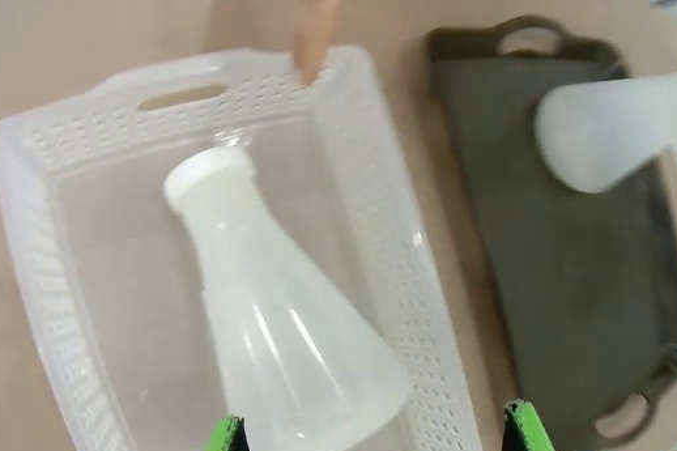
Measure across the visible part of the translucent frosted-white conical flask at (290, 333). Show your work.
Physical span ≈ 17.3 cm
Edge pixels: (205, 150), (345, 450)
Span in pixels = √((345 − 205)² + (450 − 150)²) = 331 px
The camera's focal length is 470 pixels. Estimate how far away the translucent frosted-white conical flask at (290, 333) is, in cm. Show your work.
Distance from the camera = focal length × physical span / span in pixels = 470 × 17.3 / 331 = 24.6 cm
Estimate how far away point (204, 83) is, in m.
0.22
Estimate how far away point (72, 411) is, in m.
0.19
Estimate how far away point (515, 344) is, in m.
0.36
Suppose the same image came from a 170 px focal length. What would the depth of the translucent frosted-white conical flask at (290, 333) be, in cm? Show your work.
Distance from the camera = focal length × physical span / span in pixels = 170 × 17.3 / 331 = 8.9 cm
